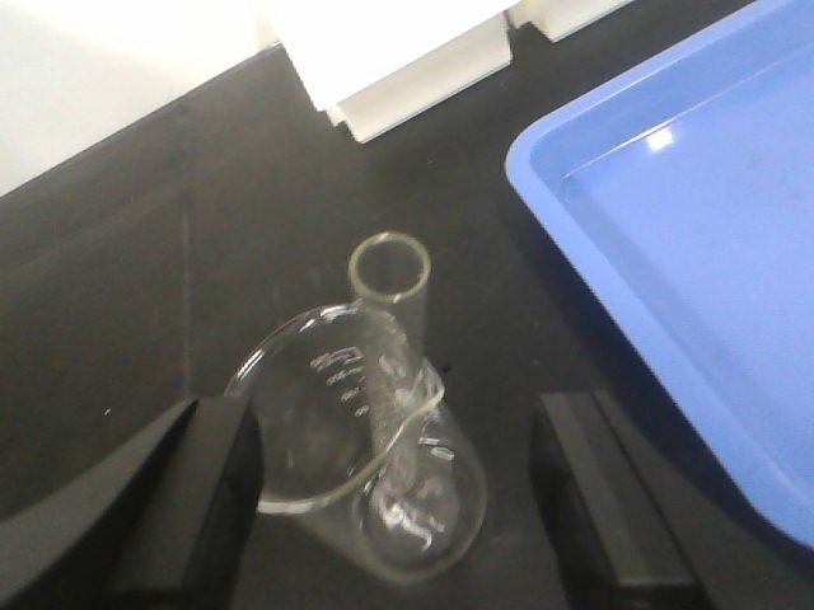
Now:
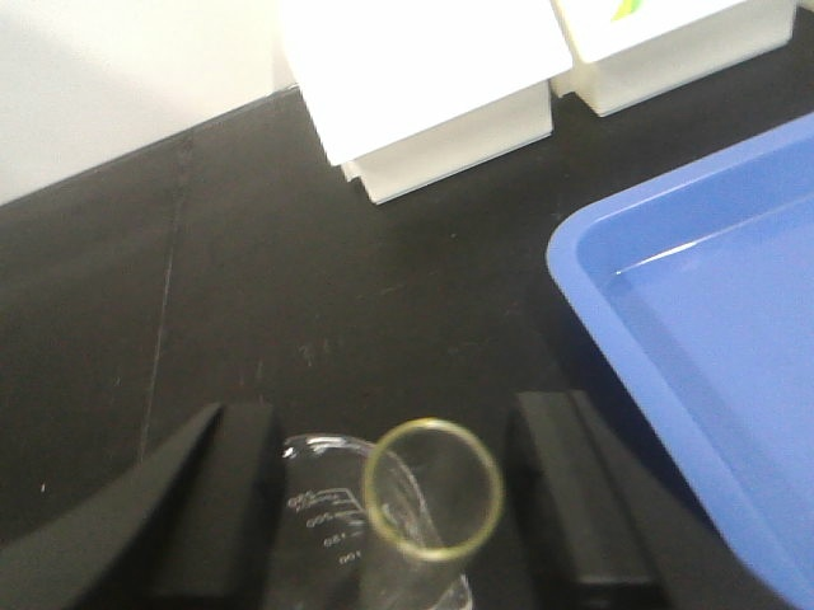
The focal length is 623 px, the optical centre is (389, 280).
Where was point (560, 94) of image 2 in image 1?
[517, 25]
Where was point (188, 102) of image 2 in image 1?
[180, 70]
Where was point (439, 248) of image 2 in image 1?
[419, 174]
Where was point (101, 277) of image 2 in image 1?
[125, 237]
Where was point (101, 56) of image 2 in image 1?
[94, 35]
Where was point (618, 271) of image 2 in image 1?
[567, 173]
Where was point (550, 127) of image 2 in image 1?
[509, 56]
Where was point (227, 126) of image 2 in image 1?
[218, 89]
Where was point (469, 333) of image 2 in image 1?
[449, 241]
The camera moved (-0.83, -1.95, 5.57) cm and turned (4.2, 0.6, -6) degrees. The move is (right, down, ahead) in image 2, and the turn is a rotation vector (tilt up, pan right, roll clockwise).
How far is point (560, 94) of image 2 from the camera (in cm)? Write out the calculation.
Match in image 1: (517, 25)
Lens distortion: small
Corrected for the turn = (517, 25) rotated by (-4.2, -0.6, 6) degrees = (530, 91)
Shift in x = 530 − 560 = -30 px
Pixels from centre = 530 − 389 = 141 px
Depth = (focal length × move right − pixels from centre × move ahead) ÷ shift = (623 × (-0.83) − 141 × 5.57) ÷ (-30) = (-517.09 − 785.37) ÷ (-30) = -1302.46 ÷ (-30) = 43.4 cm
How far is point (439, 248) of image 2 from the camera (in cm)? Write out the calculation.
Match in image 1: (419, 174)
Lens distortion: small
Corrected for the turn = (419, 174) rotated by (-4.2, -0.6, 6) degrees = (421, 224)
Shift in y = 224 − 248 = -24 px
Pixels from centre = 224 − 280 = -56 px
Depth = (focal length × move down − pixels from centre × move ahead) ÷ shift = (623 × (-1.95) − (-56) × 5.57) ÷ (-24) = (-1214.85 − (-311.92)) ÷ (-24) = -902.93 ÷ (-24) = 37.6 cm
